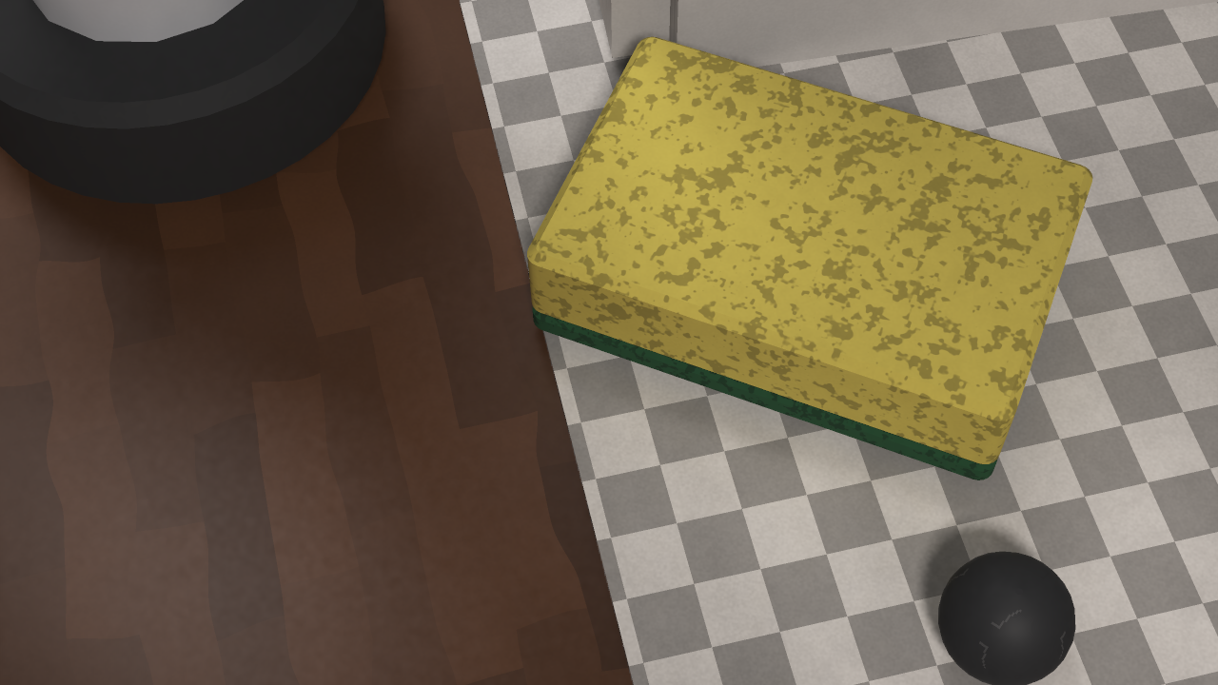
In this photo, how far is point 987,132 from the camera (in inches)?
15.68

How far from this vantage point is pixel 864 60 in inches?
16.17

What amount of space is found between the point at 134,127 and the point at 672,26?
12.6cm

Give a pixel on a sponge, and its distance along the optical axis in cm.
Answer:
(810,253), 34.7 cm

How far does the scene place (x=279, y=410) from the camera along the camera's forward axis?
363mm

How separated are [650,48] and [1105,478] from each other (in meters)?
0.135

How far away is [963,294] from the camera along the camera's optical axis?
1.118 ft

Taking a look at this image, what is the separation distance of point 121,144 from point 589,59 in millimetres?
113

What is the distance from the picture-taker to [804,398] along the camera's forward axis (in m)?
0.349

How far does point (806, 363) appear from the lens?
338 millimetres

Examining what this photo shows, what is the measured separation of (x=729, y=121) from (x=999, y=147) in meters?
0.058

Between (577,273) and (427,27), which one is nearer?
(577,273)

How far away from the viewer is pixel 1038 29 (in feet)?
1.362

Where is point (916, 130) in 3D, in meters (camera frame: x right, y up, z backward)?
(0.066, 0.046, -0.363)

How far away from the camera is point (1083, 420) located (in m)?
0.357

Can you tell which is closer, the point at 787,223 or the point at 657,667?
the point at 657,667

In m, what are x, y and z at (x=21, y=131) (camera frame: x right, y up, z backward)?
(-0.131, 0.047, -0.378)

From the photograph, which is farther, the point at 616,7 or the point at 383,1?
the point at 383,1
